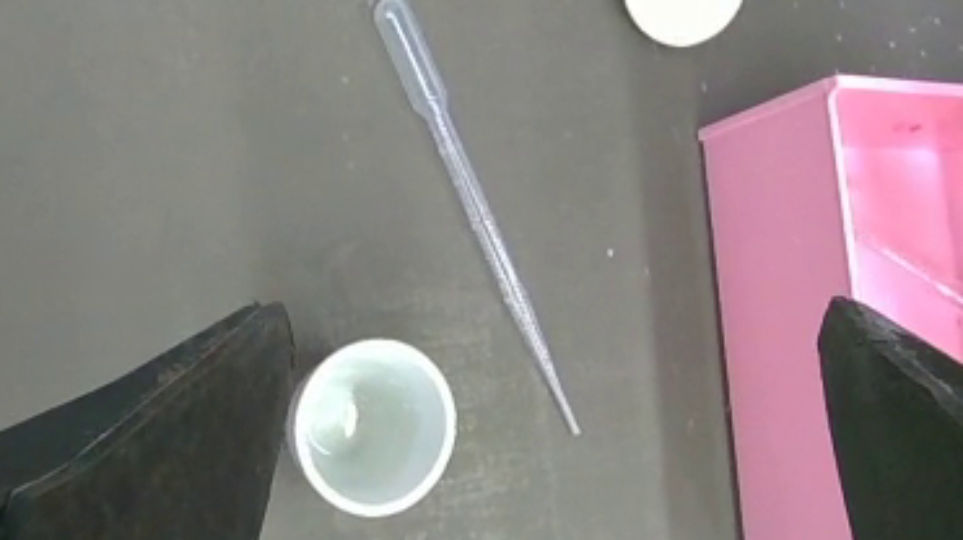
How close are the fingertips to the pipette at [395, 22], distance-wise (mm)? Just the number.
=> 202
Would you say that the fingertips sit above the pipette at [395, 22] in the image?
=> no
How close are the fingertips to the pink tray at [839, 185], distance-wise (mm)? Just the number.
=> 192
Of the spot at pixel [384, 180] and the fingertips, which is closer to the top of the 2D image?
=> the spot at pixel [384, 180]
